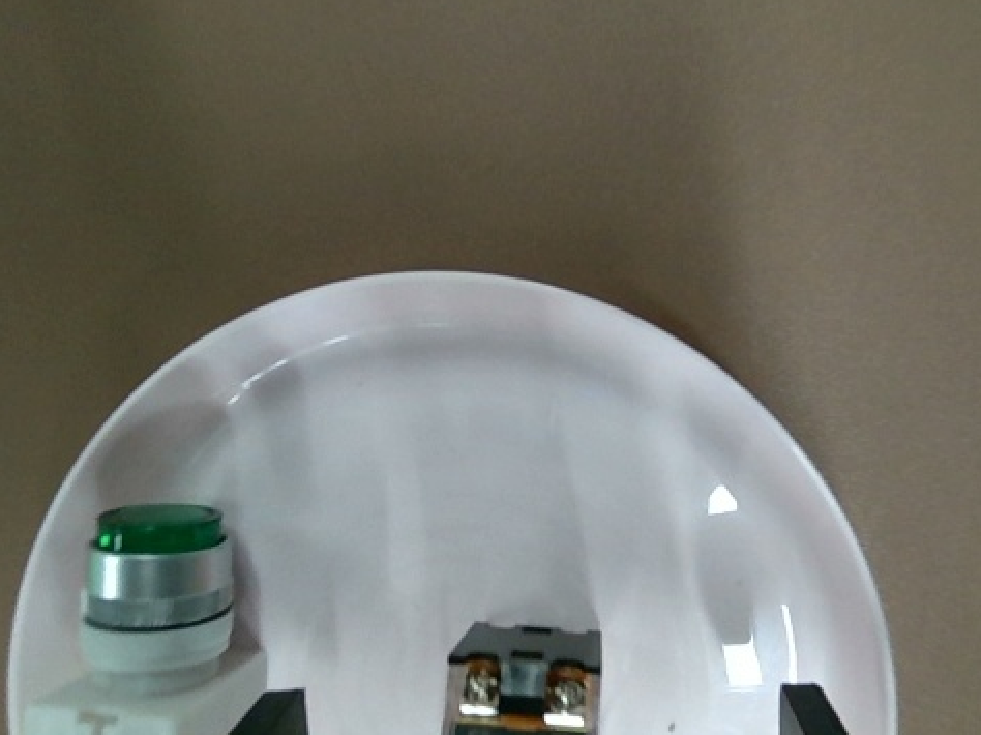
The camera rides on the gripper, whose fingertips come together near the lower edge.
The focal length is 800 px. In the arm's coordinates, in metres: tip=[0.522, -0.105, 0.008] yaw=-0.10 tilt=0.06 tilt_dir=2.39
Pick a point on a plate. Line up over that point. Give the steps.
Plate: pixel (433, 452)
Spot straight below the gripper: (544, 700)
Error right in the image ≈ -0.025 m
Error up in the image ≈ 0.050 m
Image right, in the arm's axes = (cos(yaw), sin(yaw)) = (cos(-0.10), sin(-0.10)) = (0.995, -0.100)
Image up, in the arm's axes = (-sin(yaw), cos(yaw)) = (0.100, 0.995)
Move = error right × image right + error up × image up = -0.025 × (0.995, -0.100) + 0.050 × (0.100, 0.995) = (-0.020, 0.052) m
New position = tip + move = (0.522, -0.105) + (-0.020, 0.052) = (0.502, -0.053) m
Distance to move = √((-0.020)² + 0.052²) = 0.056 m
Lined up to begin with (within 0.02 m)? 0.056 ≥ 0.02, so no
